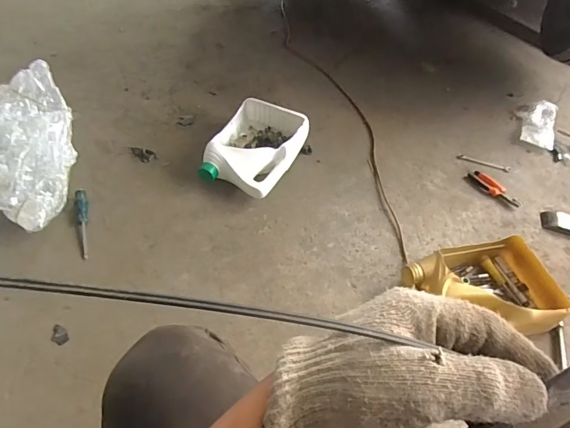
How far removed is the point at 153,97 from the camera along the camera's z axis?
4.380 ft

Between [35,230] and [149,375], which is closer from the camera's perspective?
[149,375]

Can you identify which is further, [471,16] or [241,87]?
[471,16]

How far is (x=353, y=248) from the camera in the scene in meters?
1.008

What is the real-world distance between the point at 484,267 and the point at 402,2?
5.307ft

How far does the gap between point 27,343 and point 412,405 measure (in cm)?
81.8

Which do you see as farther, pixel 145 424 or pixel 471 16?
pixel 471 16

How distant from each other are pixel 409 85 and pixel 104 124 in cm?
108.1

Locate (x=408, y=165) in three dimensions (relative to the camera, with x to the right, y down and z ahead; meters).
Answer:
(0.360, -0.140, 1.221)

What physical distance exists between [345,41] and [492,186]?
911mm

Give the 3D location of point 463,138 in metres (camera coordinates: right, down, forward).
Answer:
(0.575, -0.244, 1.344)

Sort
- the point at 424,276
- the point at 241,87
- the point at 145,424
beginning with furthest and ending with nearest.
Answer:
1. the point at 241,87
2. the point at 424,276
3. the point at 145,424

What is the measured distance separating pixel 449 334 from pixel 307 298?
70.6 centimetres

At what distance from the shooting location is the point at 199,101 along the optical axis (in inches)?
53.22

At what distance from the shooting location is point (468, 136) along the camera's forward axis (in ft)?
4.442

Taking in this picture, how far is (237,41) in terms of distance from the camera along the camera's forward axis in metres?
1.630

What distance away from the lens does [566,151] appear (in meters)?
1.323

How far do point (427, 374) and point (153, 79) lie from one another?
1414 mm

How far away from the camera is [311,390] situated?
0.198 m

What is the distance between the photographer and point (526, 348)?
21.2 cm

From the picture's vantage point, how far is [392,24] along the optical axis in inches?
70.36

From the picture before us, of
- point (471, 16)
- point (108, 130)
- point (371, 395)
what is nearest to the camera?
point (371, 395)

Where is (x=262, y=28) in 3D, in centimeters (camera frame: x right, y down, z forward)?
(-9.4, -77.0, 172.8)
